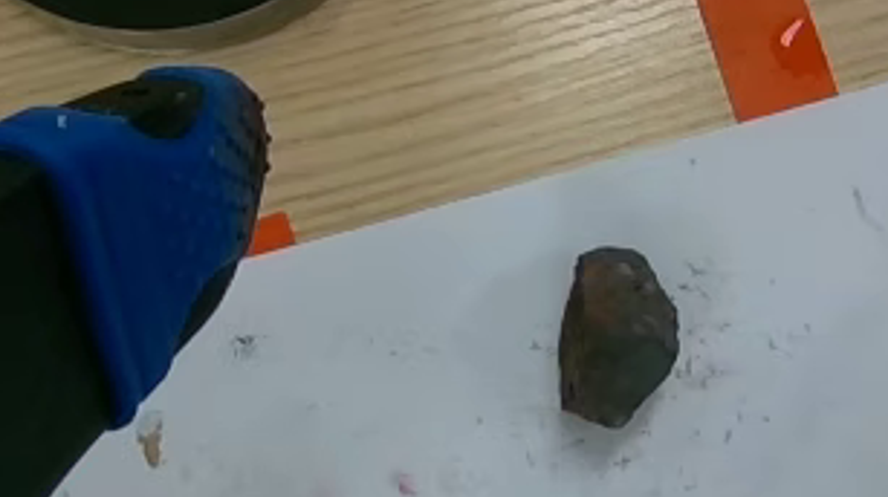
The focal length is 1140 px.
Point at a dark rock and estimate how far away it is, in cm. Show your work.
Pixel: (620, 336)
Opposite edges: (618, 249), (618, 426)
Size in pixels = 426 − 249 = 177 px
Physical size ≈ 2.9 cm
Depth = focal length × physical size / size in pixels = 1140 × 2.9 / 177 = 18.7 cm
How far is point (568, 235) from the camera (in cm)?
20.2
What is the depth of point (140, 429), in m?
0.19
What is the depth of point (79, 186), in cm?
8.6
